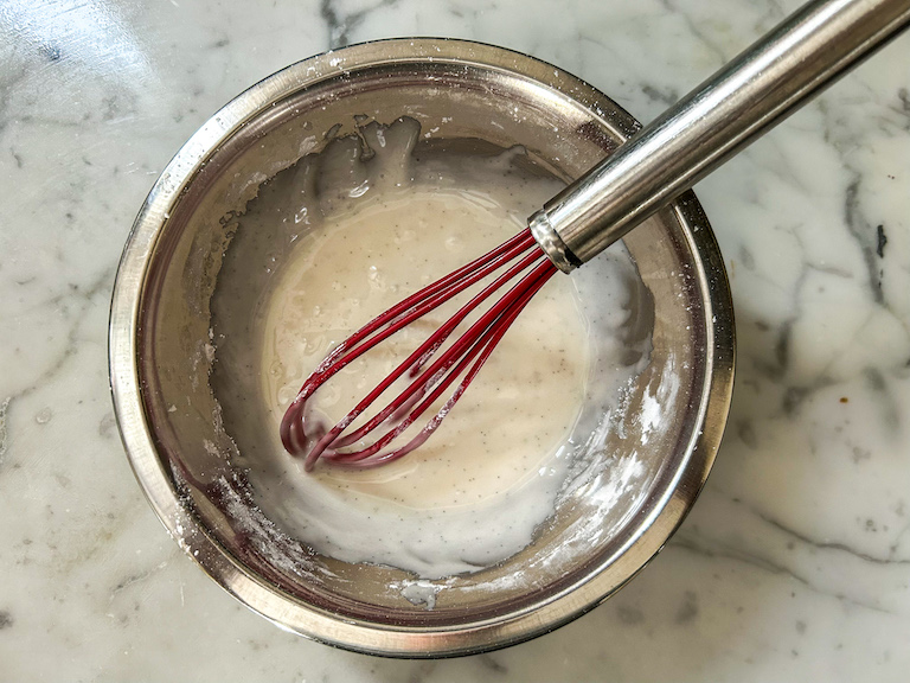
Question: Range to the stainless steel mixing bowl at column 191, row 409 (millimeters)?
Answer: Around 354 millimeters.

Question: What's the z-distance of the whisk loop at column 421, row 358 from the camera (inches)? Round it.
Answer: About 15 inches from the camera.

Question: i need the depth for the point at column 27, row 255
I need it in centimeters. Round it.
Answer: Close to 39 centimeters.

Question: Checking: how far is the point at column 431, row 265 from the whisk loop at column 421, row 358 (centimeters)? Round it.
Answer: Somewhere around 4 centimeters.

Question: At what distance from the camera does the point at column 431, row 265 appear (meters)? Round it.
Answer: The camera is 0.40 meters from the point at column 431, row 265.

